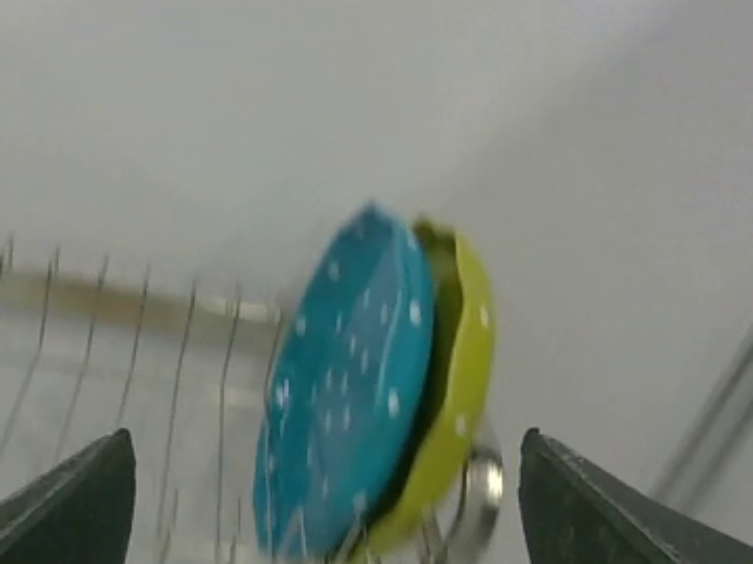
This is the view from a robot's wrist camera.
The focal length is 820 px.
Robot, is the plate at pixel (341,339) under 70 centimetres from your finger tips?

Yep.

